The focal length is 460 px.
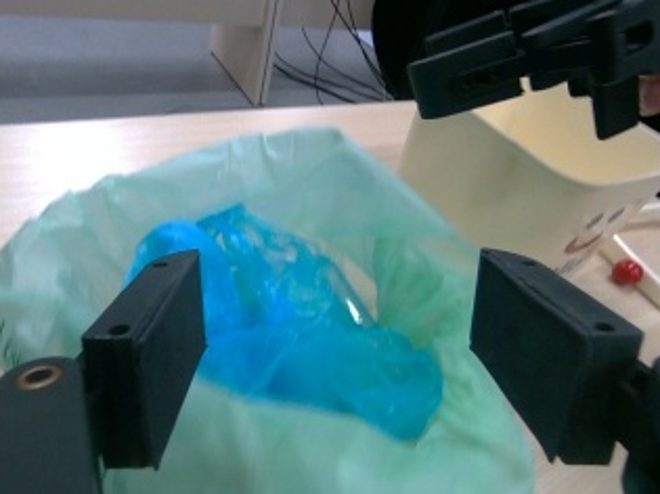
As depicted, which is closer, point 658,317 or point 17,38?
point 658,317

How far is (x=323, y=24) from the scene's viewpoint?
5.668 ft

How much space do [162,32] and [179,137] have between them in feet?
6.836

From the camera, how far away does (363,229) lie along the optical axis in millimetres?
246

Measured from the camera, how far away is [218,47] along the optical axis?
2.081m

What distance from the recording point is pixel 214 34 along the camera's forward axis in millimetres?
2101

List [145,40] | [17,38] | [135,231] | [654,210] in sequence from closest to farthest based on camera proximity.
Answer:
1. [135,231]
2. [654,210]
3. [17,38]
4. [145,40]

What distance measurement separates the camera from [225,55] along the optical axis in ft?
6.686

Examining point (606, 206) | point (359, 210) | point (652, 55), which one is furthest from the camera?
point (606, 206)

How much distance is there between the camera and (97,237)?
0.697ft

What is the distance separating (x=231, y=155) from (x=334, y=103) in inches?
76.65

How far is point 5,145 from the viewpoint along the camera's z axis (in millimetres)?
381

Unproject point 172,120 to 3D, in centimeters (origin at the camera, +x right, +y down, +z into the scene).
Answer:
(-16.8, -13.5, 47.6)

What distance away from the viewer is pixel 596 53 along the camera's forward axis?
0.153 meters

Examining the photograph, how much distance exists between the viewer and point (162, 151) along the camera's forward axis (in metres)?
0.431

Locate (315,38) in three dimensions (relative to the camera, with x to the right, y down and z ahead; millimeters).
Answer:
(-84, -1157, 2517)

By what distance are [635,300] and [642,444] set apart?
0.457 m

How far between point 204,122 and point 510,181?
0.328 meters

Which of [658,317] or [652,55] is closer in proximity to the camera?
[652,55]

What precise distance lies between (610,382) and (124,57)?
2229 mm

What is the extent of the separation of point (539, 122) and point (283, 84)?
181.7cm

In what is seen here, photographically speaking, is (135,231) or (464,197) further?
(464,197)

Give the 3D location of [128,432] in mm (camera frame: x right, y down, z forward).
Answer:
(-31, 29, 69)
